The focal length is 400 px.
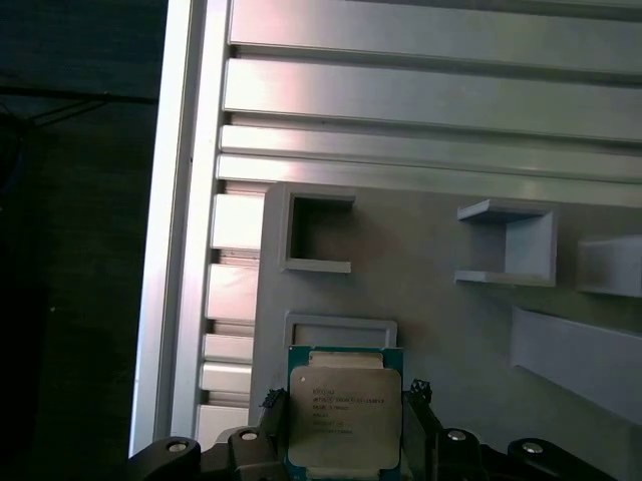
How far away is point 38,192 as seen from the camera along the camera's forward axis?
1079 mm

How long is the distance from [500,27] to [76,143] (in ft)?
3.817

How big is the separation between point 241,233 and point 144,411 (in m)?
0.114

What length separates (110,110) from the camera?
108.7 centimetres

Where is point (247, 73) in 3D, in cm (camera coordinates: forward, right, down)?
(23.0, -4.2, -10.0)

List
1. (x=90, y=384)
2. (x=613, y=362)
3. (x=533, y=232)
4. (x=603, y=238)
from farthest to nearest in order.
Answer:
(x=90, y=384) > (x=603, y=238) > (x=533, y=232) > (x=613, y=362)

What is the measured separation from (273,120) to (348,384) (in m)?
0.154

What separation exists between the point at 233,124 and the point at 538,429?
0.798 ft

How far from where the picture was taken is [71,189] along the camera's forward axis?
3.535ft

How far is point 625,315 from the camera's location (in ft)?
0.722

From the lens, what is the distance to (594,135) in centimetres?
22.7

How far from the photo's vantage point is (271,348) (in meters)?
0.217

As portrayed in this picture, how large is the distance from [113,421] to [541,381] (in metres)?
1.128

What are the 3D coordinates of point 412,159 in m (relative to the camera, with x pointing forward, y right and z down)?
(0.228, 0.053, -0.050)

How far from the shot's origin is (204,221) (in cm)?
22.7

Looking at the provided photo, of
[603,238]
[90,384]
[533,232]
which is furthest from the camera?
[90,384]

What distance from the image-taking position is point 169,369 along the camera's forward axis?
0.227 metres

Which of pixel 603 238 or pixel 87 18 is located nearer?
pixel 603 238

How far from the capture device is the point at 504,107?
0.748ft

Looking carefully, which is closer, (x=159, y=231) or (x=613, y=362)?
(x=613, y=362)

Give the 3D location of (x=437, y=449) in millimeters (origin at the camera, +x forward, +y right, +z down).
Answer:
(107, 32, 55)

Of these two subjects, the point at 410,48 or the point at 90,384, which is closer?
the point at 410,48

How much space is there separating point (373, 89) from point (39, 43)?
1.290 m
